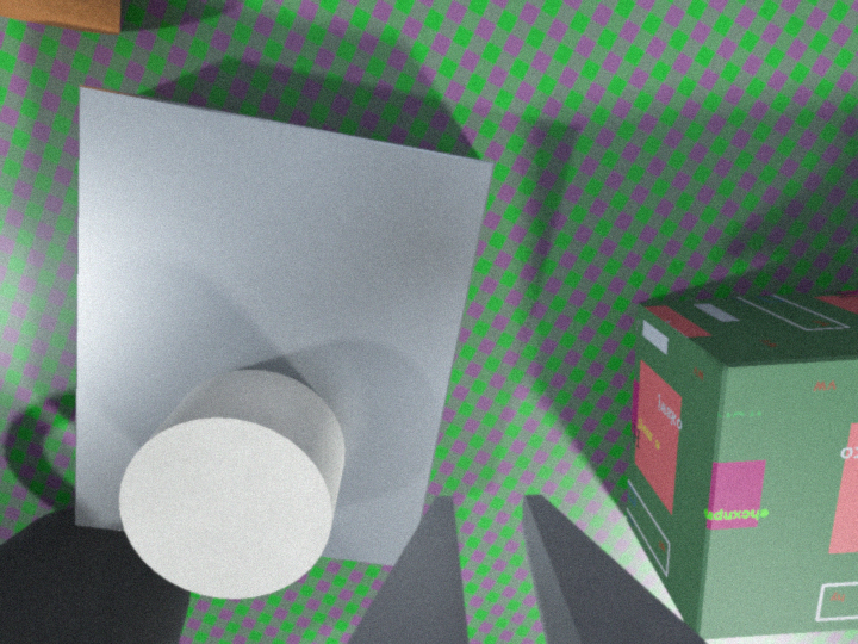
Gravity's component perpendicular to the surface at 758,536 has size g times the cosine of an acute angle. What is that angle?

0°

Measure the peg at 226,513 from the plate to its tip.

3 cm

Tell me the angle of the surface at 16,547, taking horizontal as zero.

84°

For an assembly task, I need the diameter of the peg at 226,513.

5 cm

